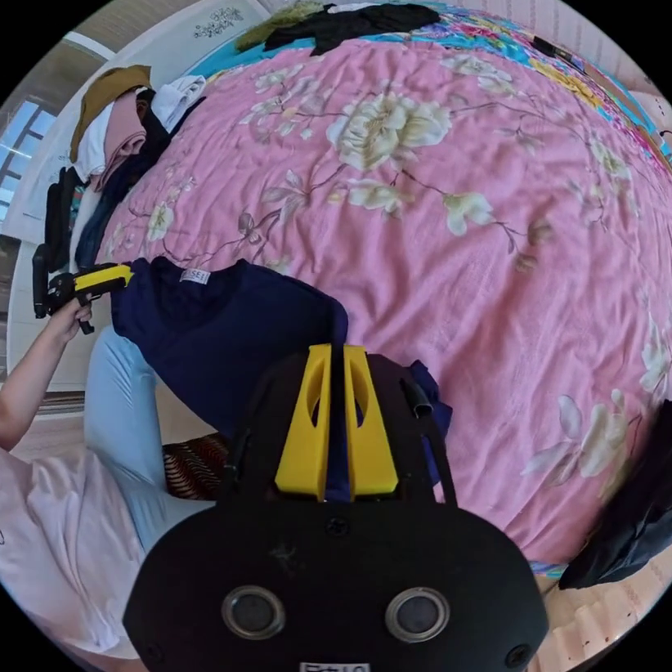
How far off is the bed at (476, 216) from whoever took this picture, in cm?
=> 16.9 cm.
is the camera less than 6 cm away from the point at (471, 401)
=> No.
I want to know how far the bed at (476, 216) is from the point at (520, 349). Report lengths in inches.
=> 4.8 in.
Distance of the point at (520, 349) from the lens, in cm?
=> 14.7 cm.
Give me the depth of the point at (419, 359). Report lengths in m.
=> 0.179 m.
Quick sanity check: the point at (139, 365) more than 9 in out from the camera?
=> Yes.
